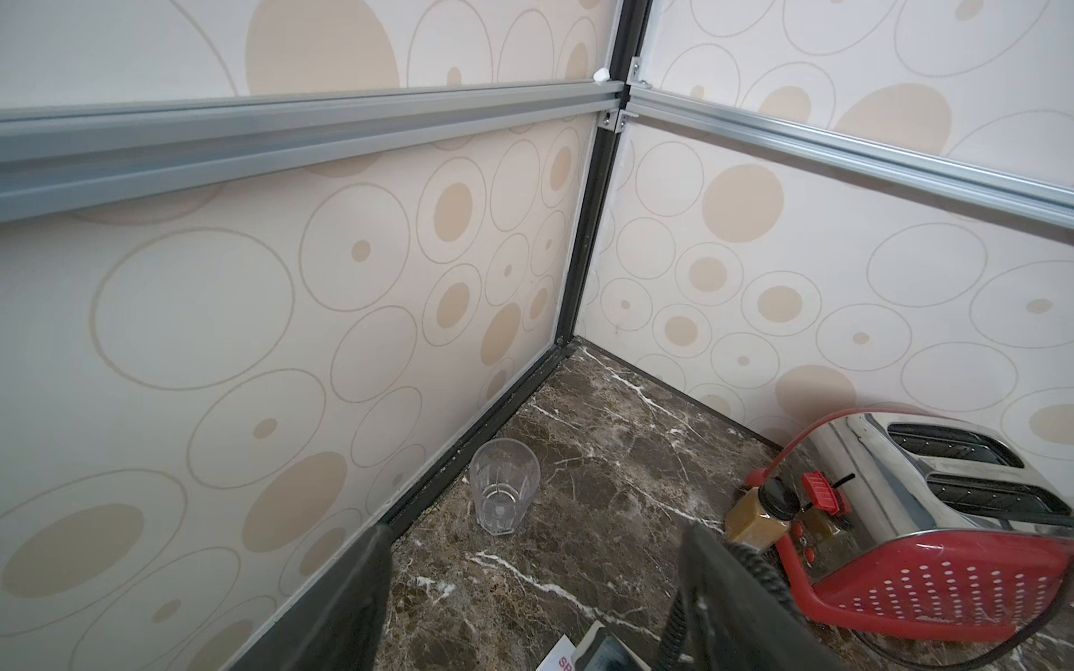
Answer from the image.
1. Would moving the gripper leftward in the image take it from the small bottle located at [758, 518] toward the toaster?
No.
2. If the toaster is handed over to where the small bottle located at [758, 518] sits, which way does it travel in the image, right or left?
Left.
